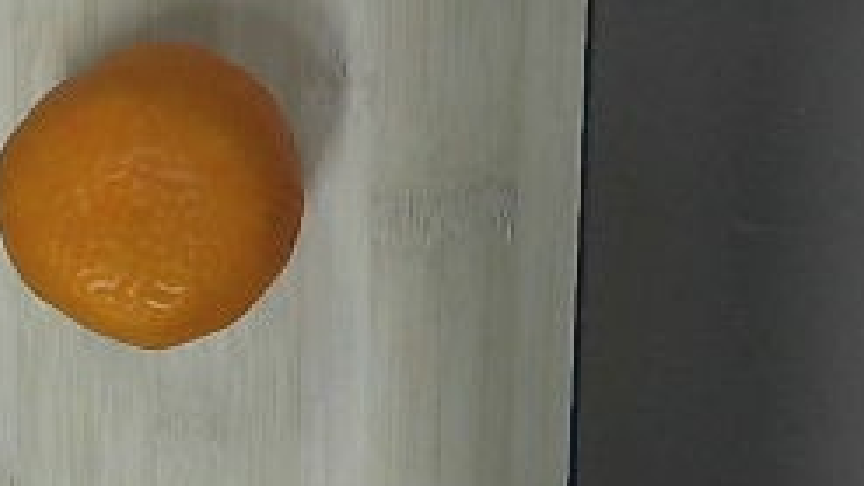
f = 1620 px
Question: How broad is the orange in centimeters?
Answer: 7

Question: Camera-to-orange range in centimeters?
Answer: 36

